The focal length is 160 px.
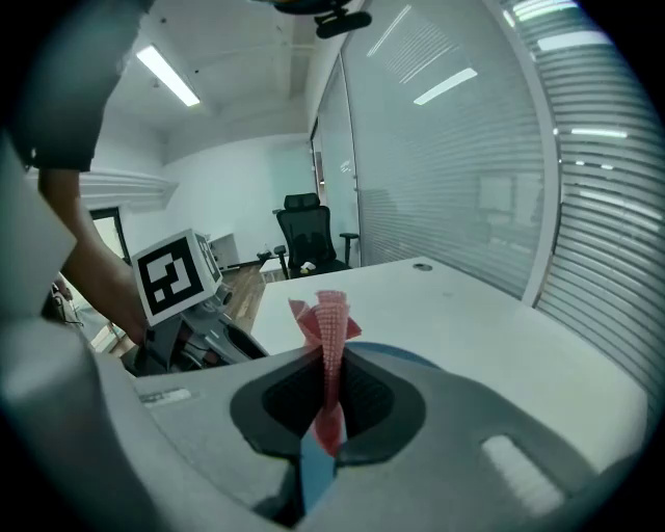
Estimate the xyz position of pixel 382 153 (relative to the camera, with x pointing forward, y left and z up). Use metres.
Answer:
(0.726, -0.268, 0.594)

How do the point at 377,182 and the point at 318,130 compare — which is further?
the point at 318,130

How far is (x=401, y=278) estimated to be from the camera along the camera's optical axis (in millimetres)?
428

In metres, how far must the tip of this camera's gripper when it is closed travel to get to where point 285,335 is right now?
0.194

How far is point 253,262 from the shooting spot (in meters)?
2.908

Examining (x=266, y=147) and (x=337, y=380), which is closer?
(x=337, y=380)

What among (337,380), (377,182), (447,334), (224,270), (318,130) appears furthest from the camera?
(224,270)

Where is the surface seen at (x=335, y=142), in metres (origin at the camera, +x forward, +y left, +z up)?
(1.362, -0.019, 1.220)

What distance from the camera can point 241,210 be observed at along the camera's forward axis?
2.589 meters

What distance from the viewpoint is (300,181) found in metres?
2.716

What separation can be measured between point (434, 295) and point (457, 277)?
139 millimetres

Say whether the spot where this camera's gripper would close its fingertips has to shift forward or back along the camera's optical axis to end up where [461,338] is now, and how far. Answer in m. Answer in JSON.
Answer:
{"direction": "forward", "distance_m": 0.097}

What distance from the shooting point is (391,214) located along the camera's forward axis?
79.0 centimetres

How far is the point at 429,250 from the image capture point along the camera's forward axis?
1.891ft

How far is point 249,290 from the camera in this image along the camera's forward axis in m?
2.042

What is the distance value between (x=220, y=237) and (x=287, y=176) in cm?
166.1

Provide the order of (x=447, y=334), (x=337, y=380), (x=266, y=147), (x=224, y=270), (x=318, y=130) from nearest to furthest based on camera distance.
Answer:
1. (x=337, y=380)
2. (x=447, y=334)
3. (x=318, y=130)
4. (x=266, y=147)
5. (x=224, y=270)

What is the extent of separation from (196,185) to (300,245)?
2673mm

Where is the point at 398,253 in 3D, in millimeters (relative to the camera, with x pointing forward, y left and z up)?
(792, -345, 54)

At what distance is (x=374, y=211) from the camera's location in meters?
0.957

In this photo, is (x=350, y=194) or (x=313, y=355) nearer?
(x=313, y=355)

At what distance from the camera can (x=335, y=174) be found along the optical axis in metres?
1.562

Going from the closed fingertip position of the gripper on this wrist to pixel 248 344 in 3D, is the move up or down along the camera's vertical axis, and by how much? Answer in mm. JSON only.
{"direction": "down", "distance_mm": 49}

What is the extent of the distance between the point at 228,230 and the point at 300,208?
202.2 centimetres

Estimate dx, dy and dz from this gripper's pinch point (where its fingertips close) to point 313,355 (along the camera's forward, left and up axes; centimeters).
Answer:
(-2.2, 0.5, -0.2)

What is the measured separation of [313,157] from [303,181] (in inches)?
19.51
